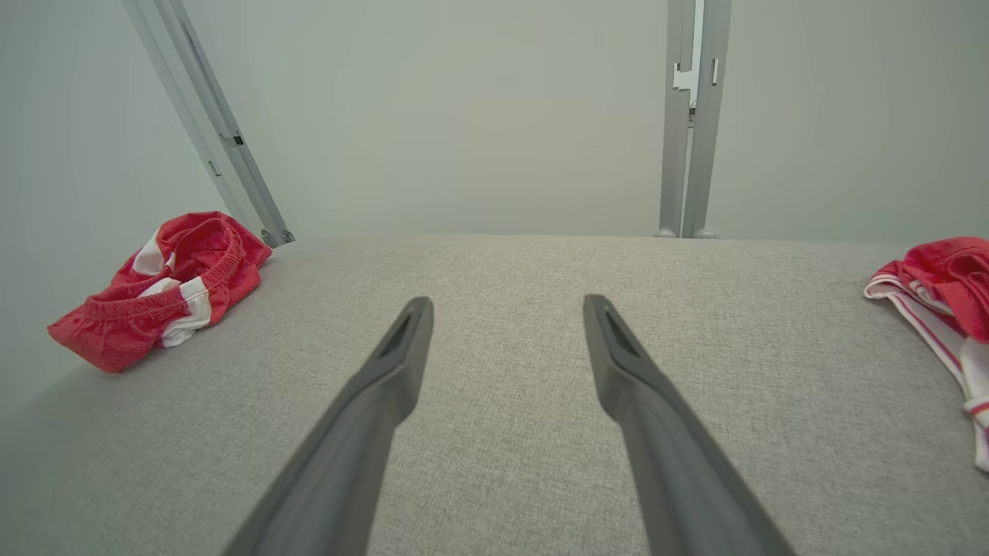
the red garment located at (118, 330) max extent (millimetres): 203
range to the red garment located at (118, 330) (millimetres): 328
